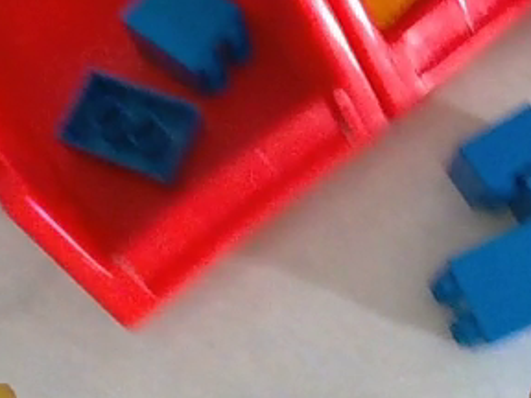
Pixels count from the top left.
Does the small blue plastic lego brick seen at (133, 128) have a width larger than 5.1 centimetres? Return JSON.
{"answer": false}

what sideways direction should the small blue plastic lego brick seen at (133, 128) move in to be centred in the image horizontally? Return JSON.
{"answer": "right"}

